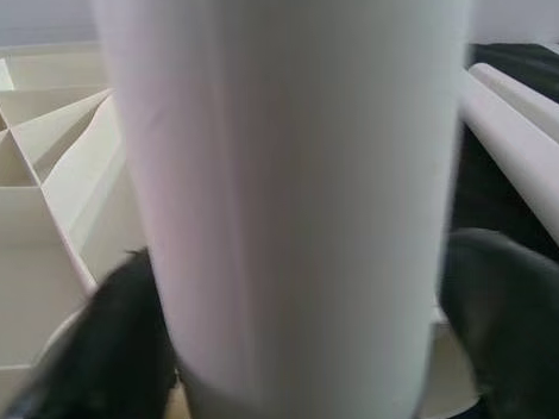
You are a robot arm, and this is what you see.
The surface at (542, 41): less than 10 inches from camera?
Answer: No
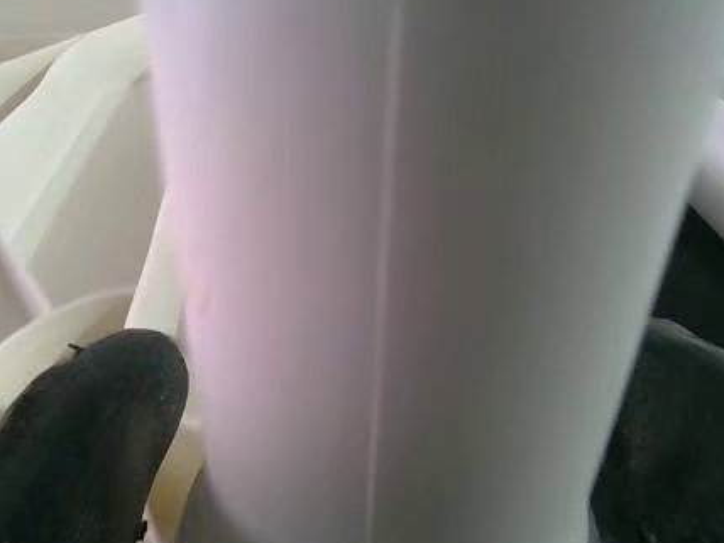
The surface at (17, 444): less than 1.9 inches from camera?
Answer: No
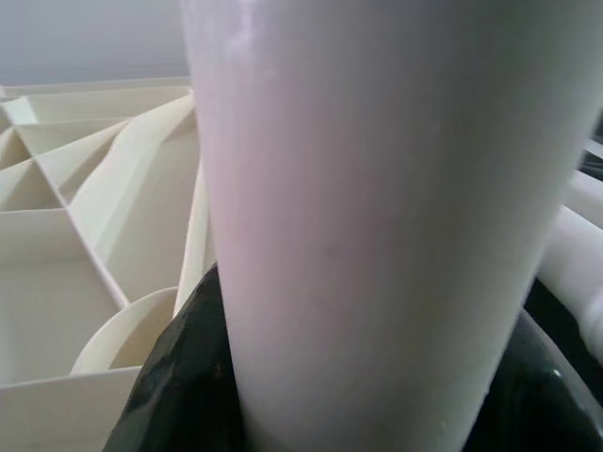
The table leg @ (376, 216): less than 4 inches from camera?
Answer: Yes
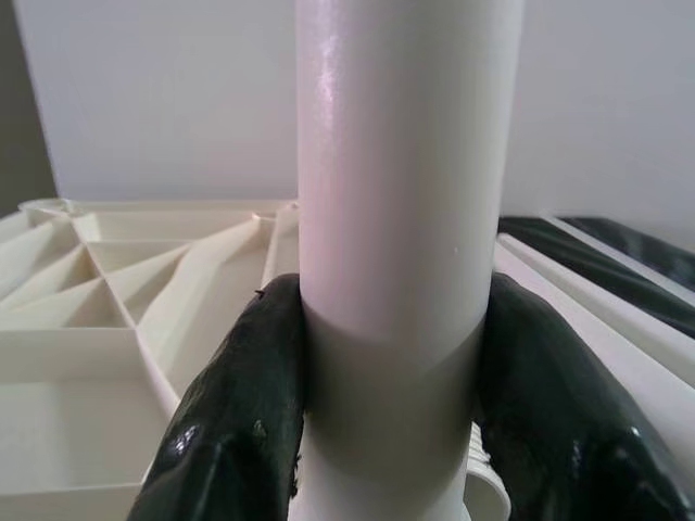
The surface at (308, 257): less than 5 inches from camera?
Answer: Yes
